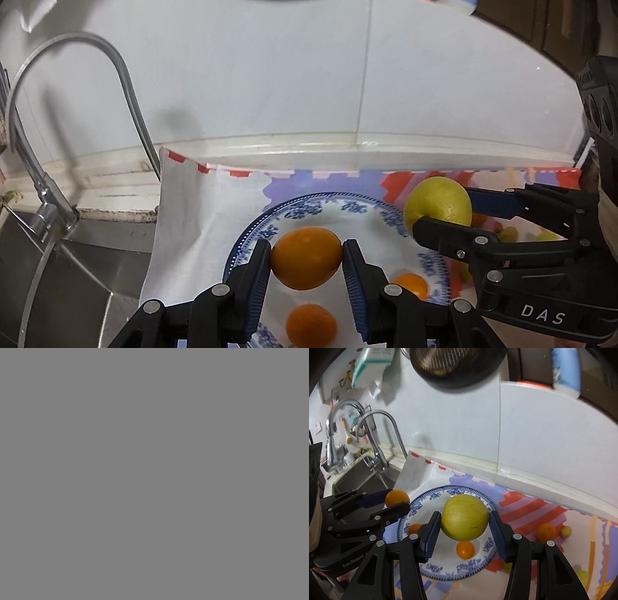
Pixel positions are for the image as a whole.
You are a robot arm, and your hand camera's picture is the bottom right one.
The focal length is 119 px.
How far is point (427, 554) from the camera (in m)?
0.07
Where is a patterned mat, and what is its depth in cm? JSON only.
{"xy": [531, 500], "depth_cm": 25.2}
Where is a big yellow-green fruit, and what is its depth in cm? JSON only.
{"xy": [465, 519], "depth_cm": 10.0}
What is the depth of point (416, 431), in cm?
35.3
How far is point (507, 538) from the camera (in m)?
0.07
